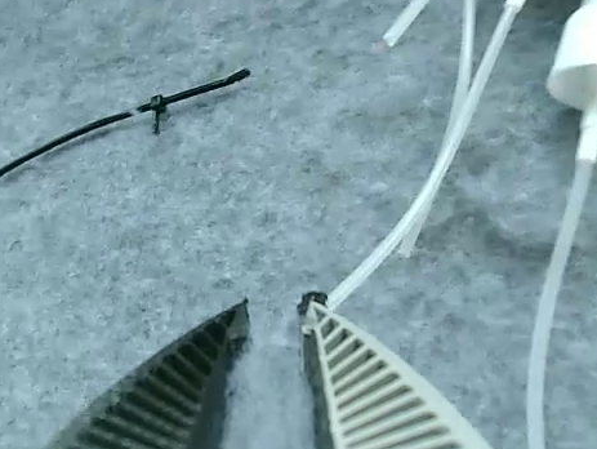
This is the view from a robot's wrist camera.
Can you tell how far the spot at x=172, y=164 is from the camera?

19.0 cm

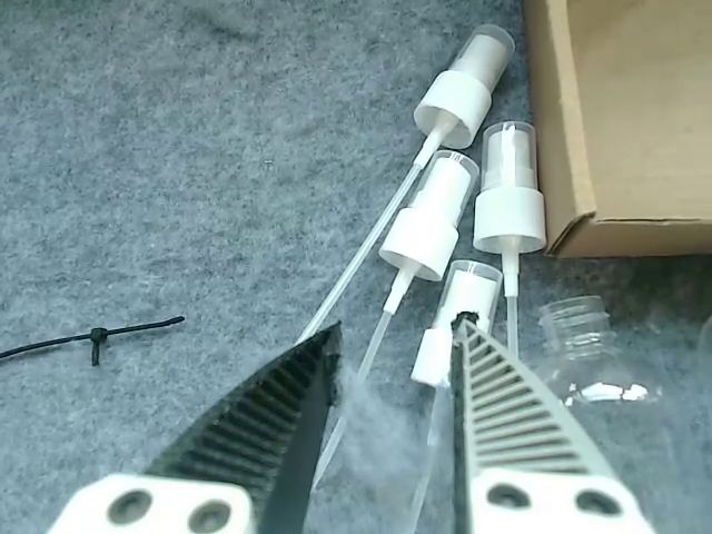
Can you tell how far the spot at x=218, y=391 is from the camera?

18.0 cm

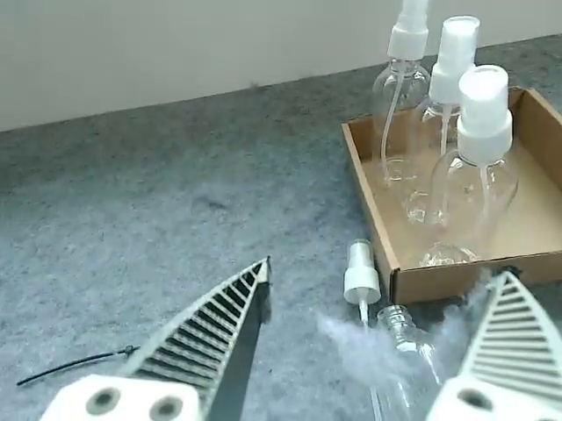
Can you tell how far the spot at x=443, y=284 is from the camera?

23.8 cm

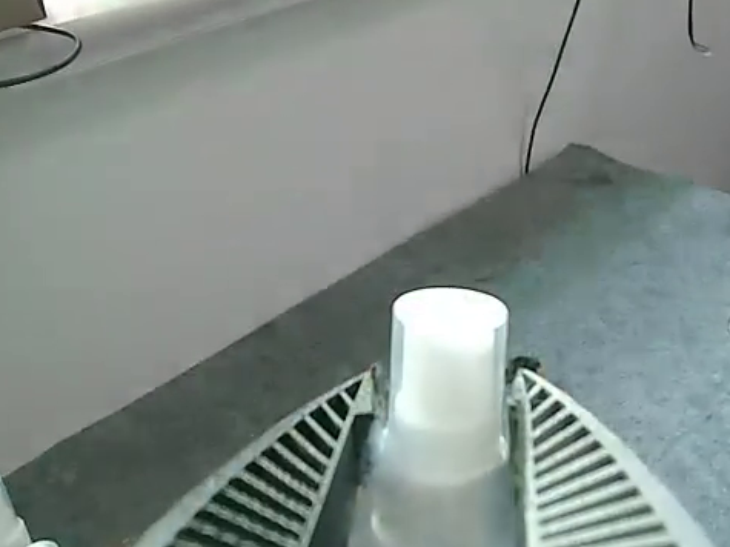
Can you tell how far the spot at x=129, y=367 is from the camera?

51.0 cm

